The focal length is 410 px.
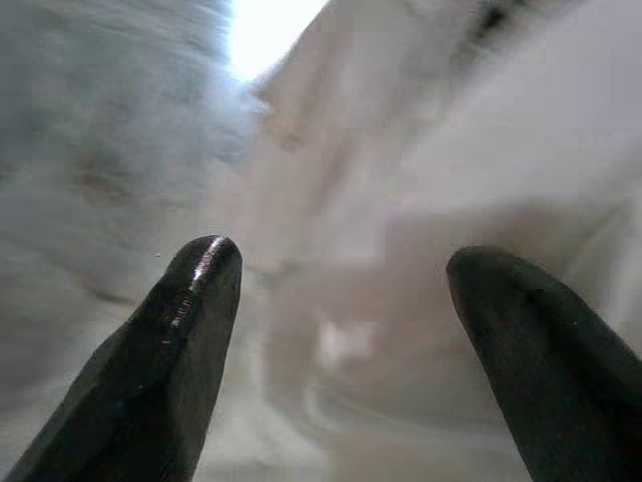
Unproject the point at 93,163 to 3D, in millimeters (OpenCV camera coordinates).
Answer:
(-550, -182, 947)

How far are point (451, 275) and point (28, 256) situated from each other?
38.56 inches

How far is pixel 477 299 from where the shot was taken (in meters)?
0.09

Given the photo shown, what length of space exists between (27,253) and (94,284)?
0.492ft

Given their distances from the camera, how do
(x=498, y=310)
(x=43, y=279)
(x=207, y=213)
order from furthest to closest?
(x=207, y=213) > (x=43, y=279) > (x=498, y=310)

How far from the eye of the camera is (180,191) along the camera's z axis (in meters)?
1.01

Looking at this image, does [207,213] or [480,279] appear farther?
[207,213]

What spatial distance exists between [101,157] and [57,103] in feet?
0.61

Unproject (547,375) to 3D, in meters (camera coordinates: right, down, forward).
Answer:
(0.036, 0.022, 0.066)

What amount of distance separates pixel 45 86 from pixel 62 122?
0.395ft

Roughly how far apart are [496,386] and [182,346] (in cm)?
6.2

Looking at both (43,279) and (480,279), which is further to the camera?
(43,279)

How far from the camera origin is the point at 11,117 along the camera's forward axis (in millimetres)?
919

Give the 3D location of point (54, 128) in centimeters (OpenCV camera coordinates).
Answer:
(-64.6, -26.6, 95.0)

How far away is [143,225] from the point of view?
92.2cm

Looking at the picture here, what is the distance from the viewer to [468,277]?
9.5 cm

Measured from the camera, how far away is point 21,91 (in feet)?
3.16

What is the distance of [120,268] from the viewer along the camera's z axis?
87.1cm

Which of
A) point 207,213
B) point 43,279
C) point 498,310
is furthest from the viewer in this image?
point 207,213

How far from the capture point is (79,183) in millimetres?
911

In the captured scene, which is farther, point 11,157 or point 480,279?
point 11,157

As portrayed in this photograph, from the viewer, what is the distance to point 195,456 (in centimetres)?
6.7

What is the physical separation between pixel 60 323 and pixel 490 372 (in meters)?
0.95
